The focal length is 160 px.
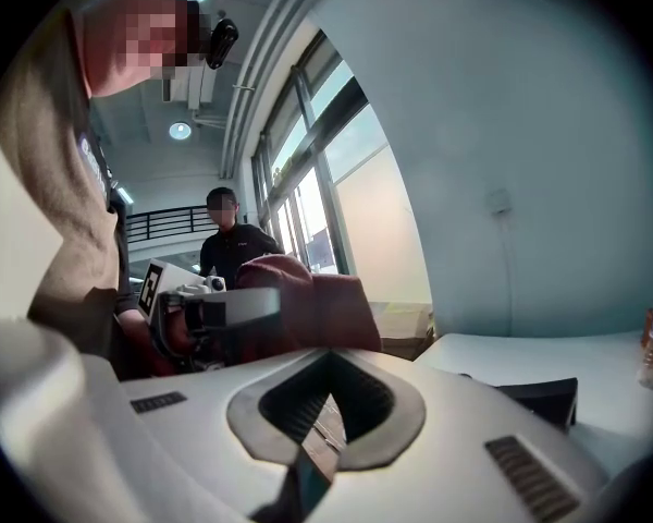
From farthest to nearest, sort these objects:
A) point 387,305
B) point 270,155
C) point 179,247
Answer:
point 179,247, point 270,155, point 387,305

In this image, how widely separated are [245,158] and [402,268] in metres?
4.509

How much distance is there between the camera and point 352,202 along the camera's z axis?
1.466m

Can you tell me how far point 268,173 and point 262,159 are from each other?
0.575m

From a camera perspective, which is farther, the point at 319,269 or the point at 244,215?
the point at 244,215

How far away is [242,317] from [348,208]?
1527 millimetres

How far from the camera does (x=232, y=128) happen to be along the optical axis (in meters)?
2.840

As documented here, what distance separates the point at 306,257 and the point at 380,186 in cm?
134.7

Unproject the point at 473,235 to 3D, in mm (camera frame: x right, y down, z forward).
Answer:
(587, -106, 522)

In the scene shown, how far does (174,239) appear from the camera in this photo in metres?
3.282

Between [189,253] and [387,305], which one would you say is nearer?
[387,305]

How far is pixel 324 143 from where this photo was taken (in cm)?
155.3

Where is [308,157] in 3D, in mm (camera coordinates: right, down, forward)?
(-211, -1222, 1749)

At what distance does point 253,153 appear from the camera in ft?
11.638

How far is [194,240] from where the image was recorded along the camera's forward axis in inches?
142.11

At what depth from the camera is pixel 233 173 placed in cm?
426.6

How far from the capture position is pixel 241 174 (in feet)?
12.227
